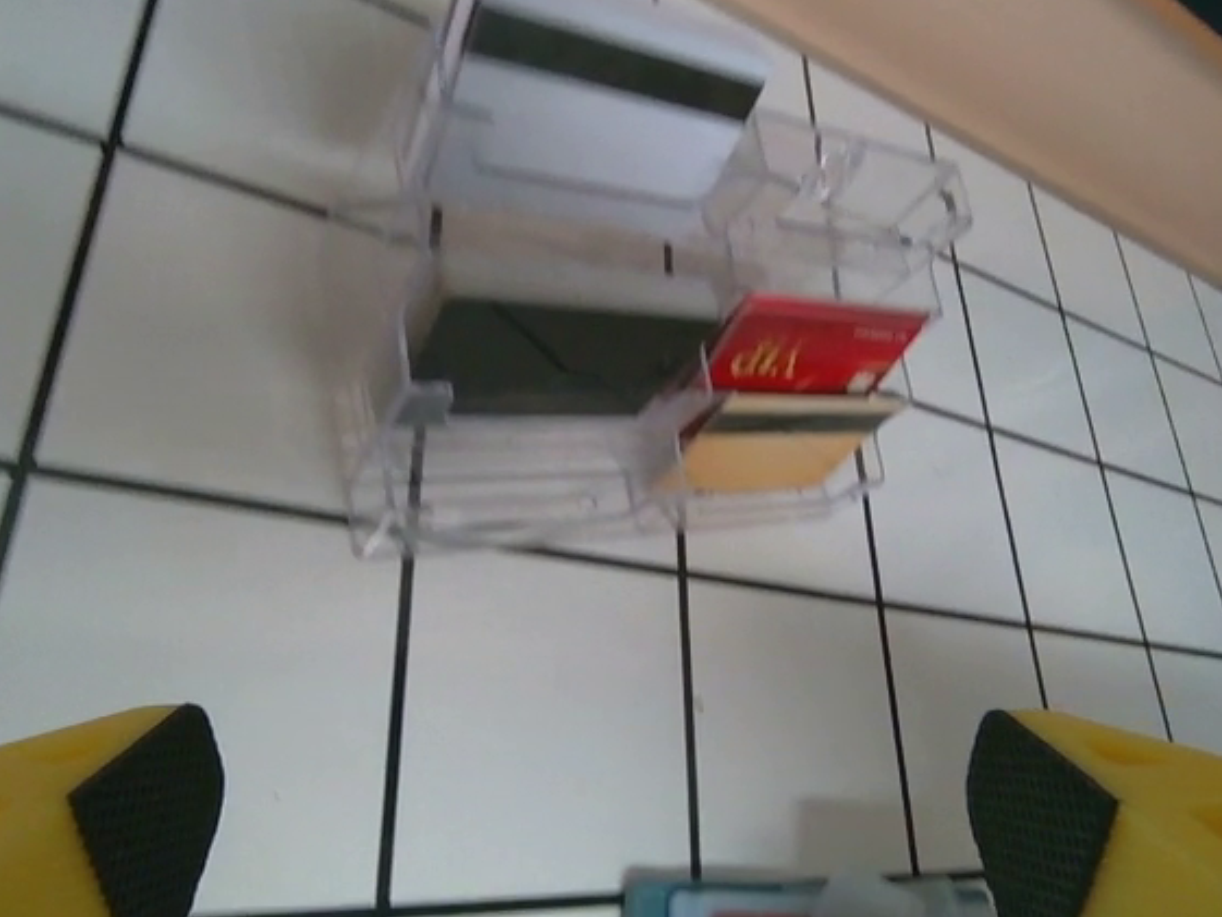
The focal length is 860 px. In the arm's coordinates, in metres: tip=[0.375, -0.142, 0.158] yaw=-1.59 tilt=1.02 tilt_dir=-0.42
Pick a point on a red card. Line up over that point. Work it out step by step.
Red card: pixel (783, 343)
Going straight down, the gripper lands at: (258, 796)
Offset right in the picture ≈ 0.123 m
Offset up in the picture ≈ 0.132 m
Picture right, in the arm's axes = (cos(yaw), sin(yaw)) = (cos(-1.59), sin(-1.59)) = (-0.019, -1.000)
Picture up, in the arm's axes = (-sin(yaw), cos(yaw)) = (1.000, -0.019)
Move = offset right * picture right + offset up * picture up = 0.123 * (-0.019, -1.000) + 0.132 * (1.000, -0.019) = (0.130, -0.126) m
New position = tip + move = (0.375, -0.142) + (0.130, -0.126) = (0.505, -0.268) m
Length of the move = sqrt(0.130^2 + (-0.126)^2) = 0.181 m
Lined up before moving (within 0.02 m)? 0.181 >= 0.02, so no
